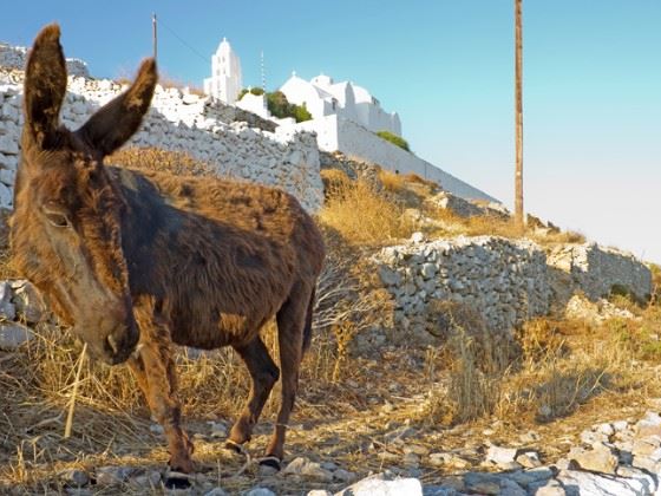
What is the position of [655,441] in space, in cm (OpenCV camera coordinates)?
(250, 148, 528)

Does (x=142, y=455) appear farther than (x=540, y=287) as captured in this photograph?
No

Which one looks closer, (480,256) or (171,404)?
(171,404)

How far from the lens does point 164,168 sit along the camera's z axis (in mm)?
9380

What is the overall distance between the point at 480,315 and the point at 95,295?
32.5 ft

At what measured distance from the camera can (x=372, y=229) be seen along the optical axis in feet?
42.0

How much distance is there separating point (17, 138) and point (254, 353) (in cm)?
734

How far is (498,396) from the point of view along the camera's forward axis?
6.41 metres

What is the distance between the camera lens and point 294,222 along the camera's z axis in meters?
4.55

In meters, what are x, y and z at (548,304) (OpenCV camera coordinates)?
(4.94, 1.27, 15.55)

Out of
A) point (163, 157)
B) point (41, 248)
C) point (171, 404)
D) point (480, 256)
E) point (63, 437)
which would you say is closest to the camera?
point (41, 248)

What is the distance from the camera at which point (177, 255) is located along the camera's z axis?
3641mm

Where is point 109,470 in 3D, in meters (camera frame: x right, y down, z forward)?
(-1.16, 1.16, 3.53)

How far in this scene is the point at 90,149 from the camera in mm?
2864

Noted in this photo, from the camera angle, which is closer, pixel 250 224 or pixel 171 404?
pixel 171 404

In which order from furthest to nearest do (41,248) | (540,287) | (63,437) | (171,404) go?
(540,287) > (63,437) > (171,404) > (41,248)

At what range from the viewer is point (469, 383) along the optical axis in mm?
6292

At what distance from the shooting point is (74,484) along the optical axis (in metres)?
3.44

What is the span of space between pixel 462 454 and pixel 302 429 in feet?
4.47

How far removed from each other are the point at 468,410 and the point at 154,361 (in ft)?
11.9

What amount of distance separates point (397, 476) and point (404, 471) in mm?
573

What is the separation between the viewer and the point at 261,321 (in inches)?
163

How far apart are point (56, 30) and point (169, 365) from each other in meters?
1.66
